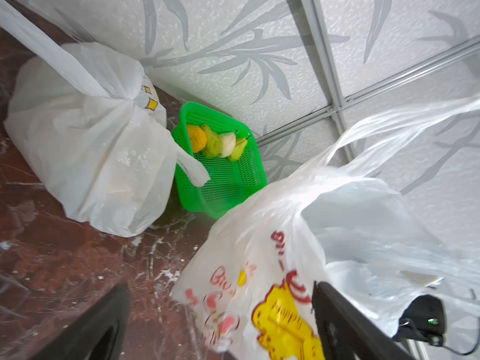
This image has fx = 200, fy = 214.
required end effector move to reach the knotted white plastic bag at 85,124 - Left 16.7 cm, then up 3.2 cm, then forward 18.8 cm.
